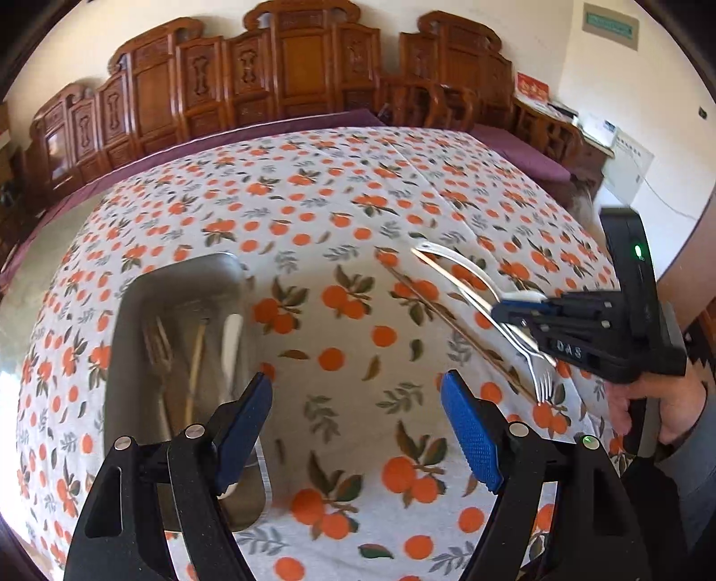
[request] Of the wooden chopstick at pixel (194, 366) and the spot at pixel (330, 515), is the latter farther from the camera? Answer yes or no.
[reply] no
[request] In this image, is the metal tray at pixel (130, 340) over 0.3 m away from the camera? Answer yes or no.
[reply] no
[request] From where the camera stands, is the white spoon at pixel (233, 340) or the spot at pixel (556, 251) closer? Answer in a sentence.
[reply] Of the white spoon at pixel (233, 340) and the spot at pixel (556, 251), the camera is closer to the white spoon at pixel (233, 340).
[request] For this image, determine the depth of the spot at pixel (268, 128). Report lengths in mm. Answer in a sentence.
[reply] The distance between the lens and the spot at pixel (268, 128) is 892 mm.
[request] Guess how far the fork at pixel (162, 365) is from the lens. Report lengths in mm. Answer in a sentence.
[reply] The fork at pixel (162, 365) lies at roughly 198 mm from the camera.
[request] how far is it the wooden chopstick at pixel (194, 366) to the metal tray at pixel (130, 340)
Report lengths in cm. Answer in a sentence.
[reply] The distance from the wooden chopstick at pixel (194, 366) to the metal tray at pixel (130, 340) is 6.6 cm.
